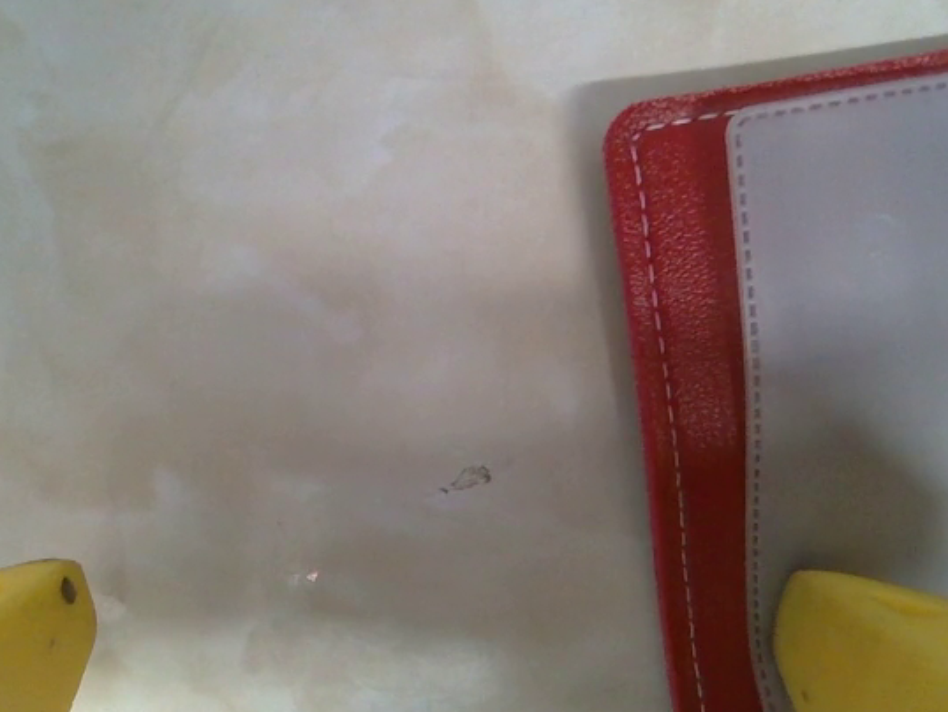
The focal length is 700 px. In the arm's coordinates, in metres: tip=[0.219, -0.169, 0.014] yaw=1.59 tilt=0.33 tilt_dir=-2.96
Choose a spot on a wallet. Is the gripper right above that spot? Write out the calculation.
Wallet: pixel (811, 222)
Going straight down, the gripper lands at: (436, 581)
Error right in the picture ≈ 0.047 m
Error up in the picture ≈ 0.050 m
Picture right, in the arm's axes = (cos(yaw), sin(yaw)) = (cos(1.59), sin(1.59)) = (-0.019, 1.000)
Picture up, in the arm's axes = (-sin(yaw), cos(yaw)) = (-1.000, -0.019)
Move = error right × picture right + error up × picture up = 0.047 × (-0.019, 1.000) + 0.050 × (-1.000, -0.019) = (-0.051, 0.046) m
Target = tip + move = (0.219, -0.169) + (-0.051, 0.046) = (0.168, -0.123) m
Distance to move = √((-0.051)² + 0.046²) = 0.069 m
Lined up (within 0.02 m)? 0.069 ≥ 0.02, so no
